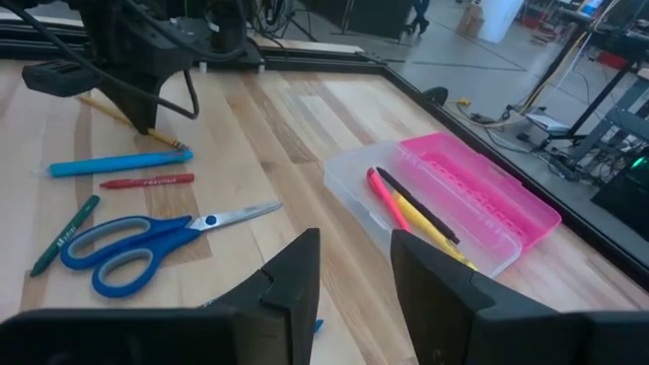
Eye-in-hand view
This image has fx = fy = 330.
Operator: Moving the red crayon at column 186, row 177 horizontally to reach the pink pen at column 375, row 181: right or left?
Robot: Right.
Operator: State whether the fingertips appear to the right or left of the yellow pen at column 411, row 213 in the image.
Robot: Left.
